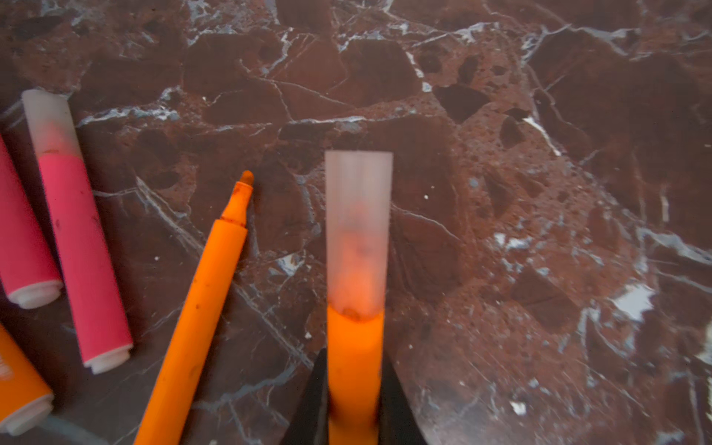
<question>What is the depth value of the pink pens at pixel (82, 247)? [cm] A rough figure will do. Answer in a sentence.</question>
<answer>The camera is separated from the pink pens at pixel (82, 247) by 11cm.</answer>
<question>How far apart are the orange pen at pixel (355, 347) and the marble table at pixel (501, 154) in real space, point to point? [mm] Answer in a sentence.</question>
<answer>The straight-line distance between the orange pen at pixel (355, 347) and the marble table at pixel (501, 154) is 126mm.</answer>
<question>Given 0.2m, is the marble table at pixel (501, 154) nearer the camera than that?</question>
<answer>Yes.</answer>
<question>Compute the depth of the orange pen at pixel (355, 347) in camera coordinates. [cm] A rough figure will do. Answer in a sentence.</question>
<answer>From where the picture was taken, the orange pen at pixel (355, 347) is about 7cm away.</answer>
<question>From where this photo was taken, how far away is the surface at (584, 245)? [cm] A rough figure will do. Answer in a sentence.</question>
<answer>From where the picture was taken, the surface at (584, 245) is about 13cm away.</answer>
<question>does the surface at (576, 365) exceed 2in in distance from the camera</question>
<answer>Yes.</answer>
